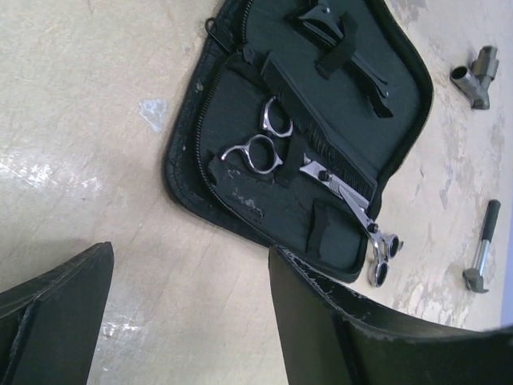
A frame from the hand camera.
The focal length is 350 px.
Which way is the black case @ (274, 208) from the gripper, left or right?
right
In the direction the gripper is pointing, how far off is the black case @ (274, 208)? No need to be exact. Say it as you would aloud.
six centimetres
